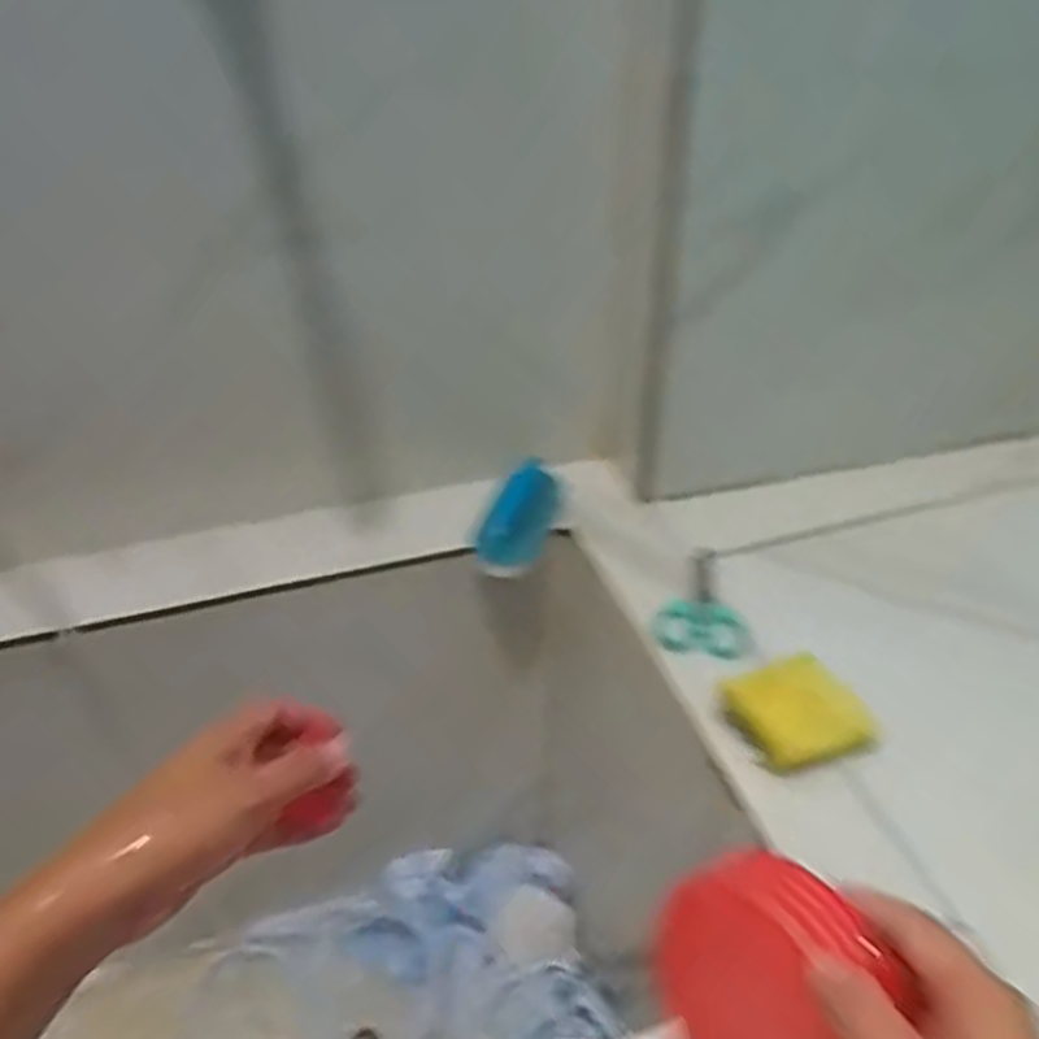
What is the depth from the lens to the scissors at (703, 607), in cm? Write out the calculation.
Opposite edges: (710, 549), (710, 655)
Physical size parallel to the image plane ≈ 8.2 cm
Size in the image = 655 - 549 = 106 px
Focal length ≈ 1020 px
Distance = focal length · physical size / size in the image = 1020 · 8.2 / 106 = 78.9 cm
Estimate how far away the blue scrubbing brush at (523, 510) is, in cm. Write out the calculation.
Opposite edges: (549, 471), (489, 574)
Physical size parallel to the image plane ≈ 9.7 cm
Size in the image = √((549 - 489)² + (574 - 471)²) = 119 px
Distance = focal length · physical size / size in the image = 1020 · 9.7 / 119 = 83.1 cm
